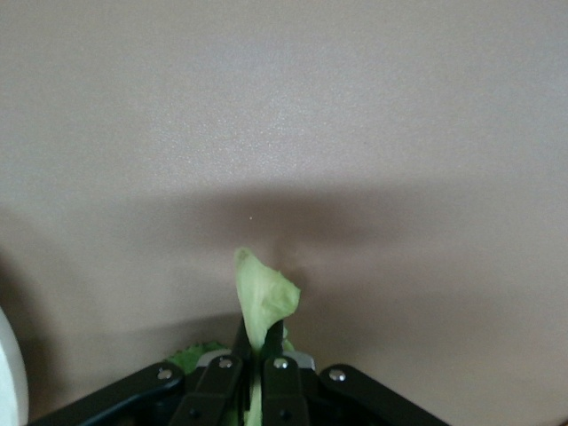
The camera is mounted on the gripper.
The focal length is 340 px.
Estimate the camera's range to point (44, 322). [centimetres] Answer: About 17.4 centimetres.
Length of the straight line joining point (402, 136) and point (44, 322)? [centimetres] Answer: Estimated: 20.1 centimetres.
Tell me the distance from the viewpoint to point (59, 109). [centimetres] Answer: Somewhere near 16.3 centimetres.
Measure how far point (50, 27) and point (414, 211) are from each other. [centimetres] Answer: Close to 19.3 centimetres.
